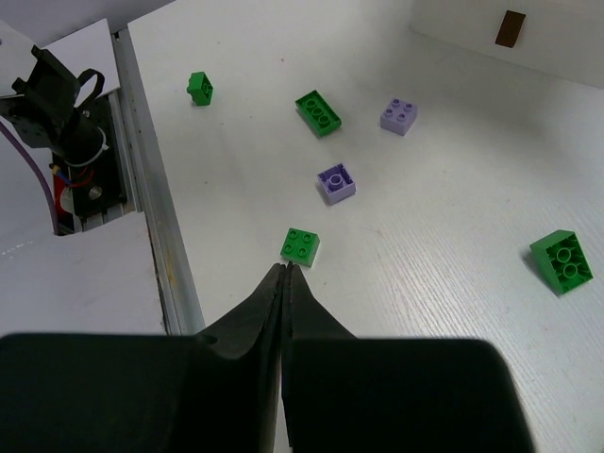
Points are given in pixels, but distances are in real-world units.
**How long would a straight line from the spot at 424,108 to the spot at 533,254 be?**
About 21.1 cm.

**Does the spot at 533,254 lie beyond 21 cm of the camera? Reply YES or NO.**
YES.

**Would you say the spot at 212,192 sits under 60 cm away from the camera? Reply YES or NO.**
YES.

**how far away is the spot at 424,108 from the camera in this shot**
About 44.4 cm.

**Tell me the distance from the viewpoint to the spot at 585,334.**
About 31.5 cm.

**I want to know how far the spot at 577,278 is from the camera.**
About 32.6 cm.

